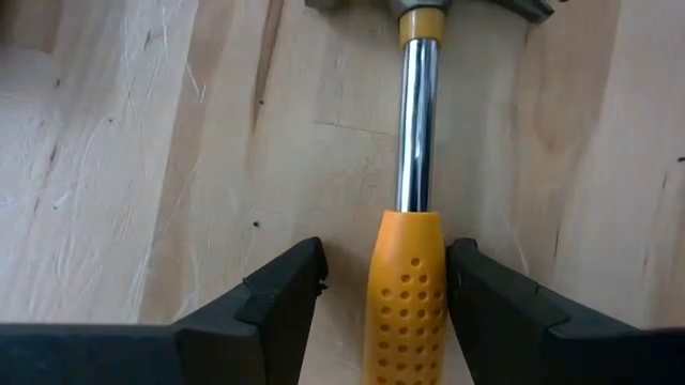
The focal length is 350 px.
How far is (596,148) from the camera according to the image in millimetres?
108

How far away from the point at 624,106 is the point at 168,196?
0.481 feet

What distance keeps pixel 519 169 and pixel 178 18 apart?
0.390ft

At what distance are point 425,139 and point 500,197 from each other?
0.111 ft

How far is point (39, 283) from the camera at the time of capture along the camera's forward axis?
109mm

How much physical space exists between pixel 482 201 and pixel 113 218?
0.381 ft

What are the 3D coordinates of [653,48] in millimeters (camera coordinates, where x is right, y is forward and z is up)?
(97, 108, 46)

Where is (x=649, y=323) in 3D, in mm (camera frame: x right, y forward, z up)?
(94, 106, -39)

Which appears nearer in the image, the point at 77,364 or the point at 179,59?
the point at 77,364

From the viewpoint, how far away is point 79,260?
109 millimetres

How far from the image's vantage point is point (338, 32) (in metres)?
0.11

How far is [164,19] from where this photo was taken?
0.11m

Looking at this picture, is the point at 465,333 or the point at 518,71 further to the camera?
the point at 518,71

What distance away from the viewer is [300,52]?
0.11m

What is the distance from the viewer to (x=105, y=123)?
110mm

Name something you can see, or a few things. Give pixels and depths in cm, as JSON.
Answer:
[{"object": "hammer", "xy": [412, 257], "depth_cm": 9.0}]

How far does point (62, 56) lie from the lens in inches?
4.36

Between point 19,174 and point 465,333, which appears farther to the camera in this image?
point 19,174
